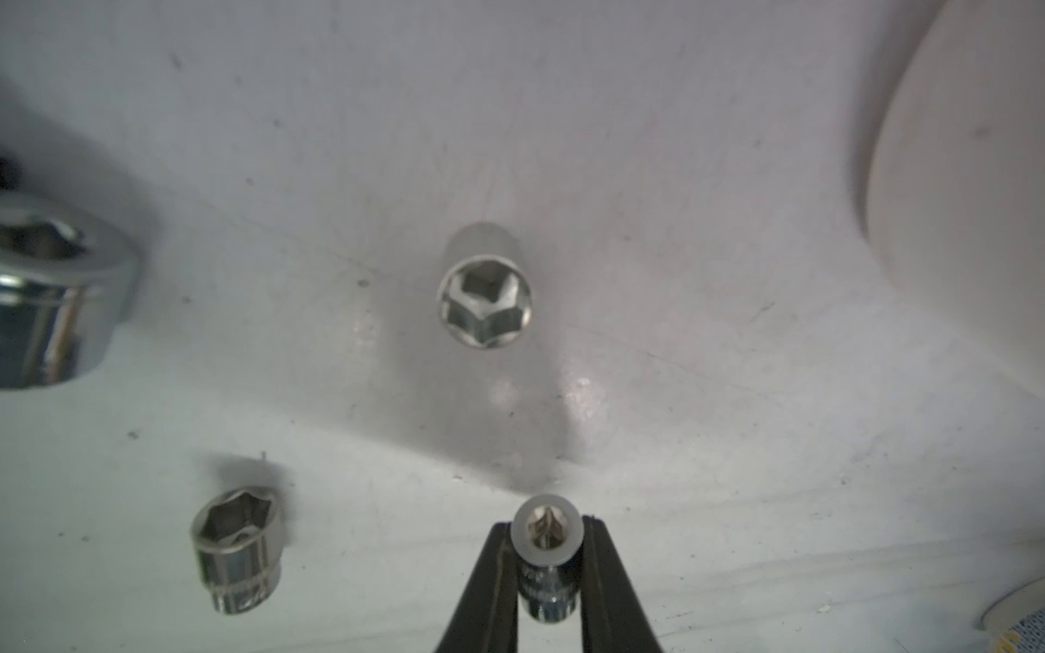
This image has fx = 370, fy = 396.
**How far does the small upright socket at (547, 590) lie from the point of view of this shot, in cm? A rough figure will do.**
I'd estimate 8 cm.

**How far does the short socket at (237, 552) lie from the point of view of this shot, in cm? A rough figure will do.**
I'd estimate 8 cm.

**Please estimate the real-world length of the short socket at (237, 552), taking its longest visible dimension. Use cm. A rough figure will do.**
around 3 cm

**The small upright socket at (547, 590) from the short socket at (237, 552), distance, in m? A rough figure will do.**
It's about 0.07 m.

